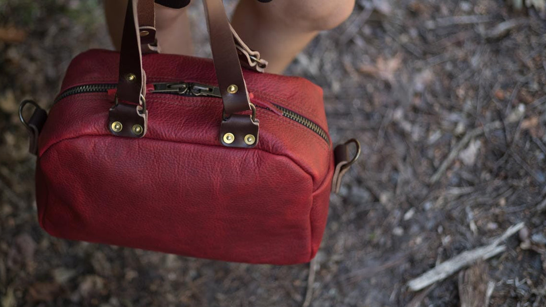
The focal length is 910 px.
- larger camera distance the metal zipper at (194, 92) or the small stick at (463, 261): small stick
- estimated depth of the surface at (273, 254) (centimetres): 96.8
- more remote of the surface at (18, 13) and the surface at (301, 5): surface at (18, 13)
